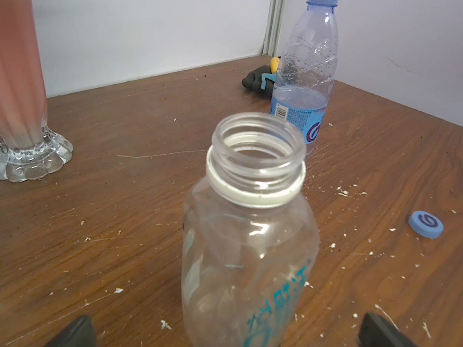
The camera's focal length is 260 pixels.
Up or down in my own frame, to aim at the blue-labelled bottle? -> Up.
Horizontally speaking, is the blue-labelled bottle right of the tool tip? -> Yes.
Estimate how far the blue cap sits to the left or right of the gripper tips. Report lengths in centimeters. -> Right: 22.7 centimeters.
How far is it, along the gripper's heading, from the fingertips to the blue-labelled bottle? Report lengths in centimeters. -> 25.5 centimeters.
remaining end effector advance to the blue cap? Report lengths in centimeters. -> 17.7 centimeters.
